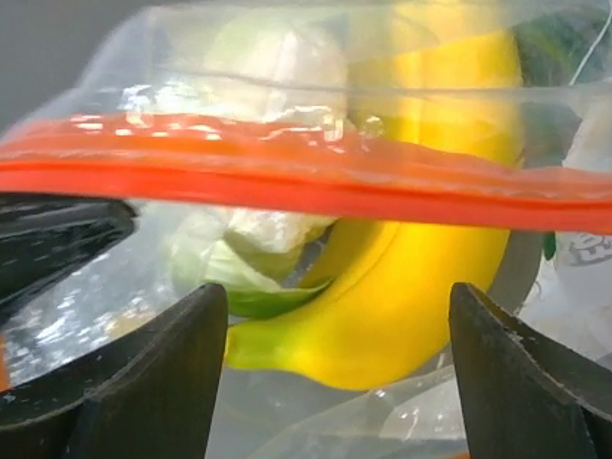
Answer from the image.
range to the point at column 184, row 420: 11.2 cm
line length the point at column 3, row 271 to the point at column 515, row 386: 9.9 cm
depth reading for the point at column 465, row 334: 12.7 cm
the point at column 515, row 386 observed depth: 9.1 cm
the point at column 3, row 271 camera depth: 11.9 cm
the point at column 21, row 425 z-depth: 6.2 cm
